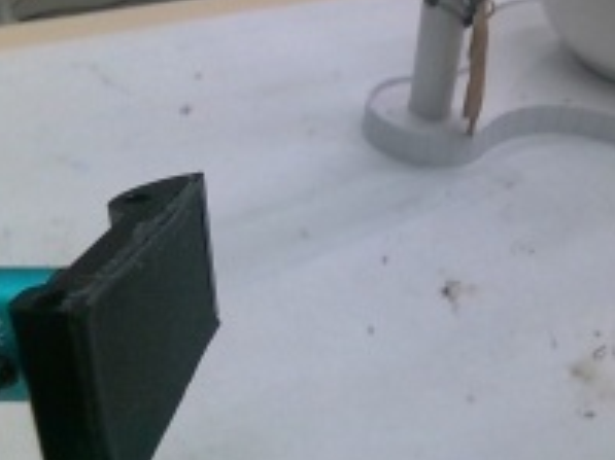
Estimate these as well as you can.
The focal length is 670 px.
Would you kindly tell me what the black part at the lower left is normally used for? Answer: It looks like a gripper's finger or jaw, which is normally used for grasping and holding things.
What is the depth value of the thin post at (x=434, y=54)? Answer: 11.0 in
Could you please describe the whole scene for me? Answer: The photo looks down at a whitish surface with several dark specks and stains. A black, flat-faced gripper part with a teal piece behind it is at the lower left. Toward the upper right are an upright grey post, a curving pale grey strip, a thin brown item and part of a rounded whitish object.
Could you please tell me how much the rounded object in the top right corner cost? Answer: Sorry, I can't tell its price from the photo.
